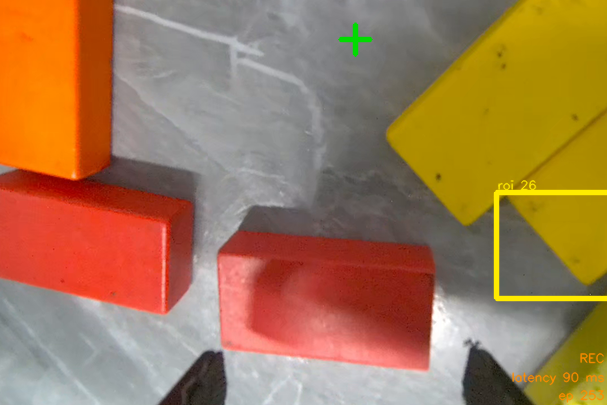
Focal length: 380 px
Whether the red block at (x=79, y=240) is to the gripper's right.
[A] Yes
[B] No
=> B
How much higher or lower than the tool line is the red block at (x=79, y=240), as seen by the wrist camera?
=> Up: 0.7 inches.
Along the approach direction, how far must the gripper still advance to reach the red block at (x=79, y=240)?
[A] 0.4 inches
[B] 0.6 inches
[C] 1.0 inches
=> C
